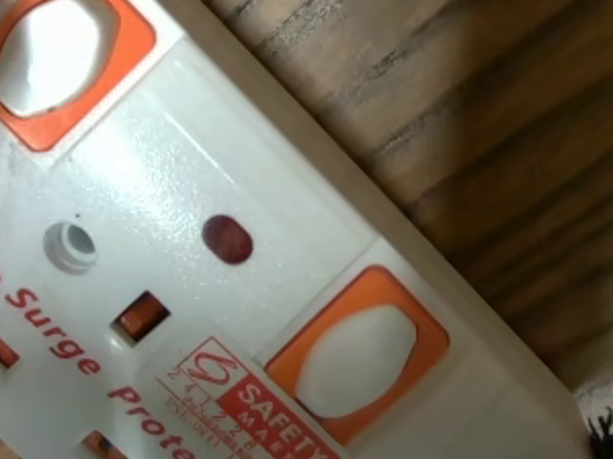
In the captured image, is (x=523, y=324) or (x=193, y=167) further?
(x=523, y=324)

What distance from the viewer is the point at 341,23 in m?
0.097

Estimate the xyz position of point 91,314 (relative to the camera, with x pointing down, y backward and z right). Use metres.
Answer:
(0.012, -0.090, -0.030)

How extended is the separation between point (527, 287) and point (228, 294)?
49 mm

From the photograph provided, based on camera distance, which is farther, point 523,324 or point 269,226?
point 523,324

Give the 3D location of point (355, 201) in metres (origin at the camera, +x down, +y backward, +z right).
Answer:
(-0.004, -0.091, 0.007)

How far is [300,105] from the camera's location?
0.099 metres

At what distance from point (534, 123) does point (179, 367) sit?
61 mm

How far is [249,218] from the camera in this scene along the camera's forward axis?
85 mm

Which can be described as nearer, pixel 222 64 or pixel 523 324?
pixel 222 64

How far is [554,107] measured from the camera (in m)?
0.096

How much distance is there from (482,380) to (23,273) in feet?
0.210

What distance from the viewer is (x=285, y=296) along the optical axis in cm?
8.7

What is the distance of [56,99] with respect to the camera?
0.082 metres

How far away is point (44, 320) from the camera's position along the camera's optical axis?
9.2 centimetres

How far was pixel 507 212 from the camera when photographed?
103 millimetres

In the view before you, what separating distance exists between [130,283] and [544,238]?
6.2cm

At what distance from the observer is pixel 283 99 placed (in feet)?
0.316

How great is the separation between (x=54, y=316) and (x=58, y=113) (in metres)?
0.029

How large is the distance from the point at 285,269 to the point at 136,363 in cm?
2.6

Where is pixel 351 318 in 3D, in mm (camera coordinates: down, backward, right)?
(12, -88, 6)
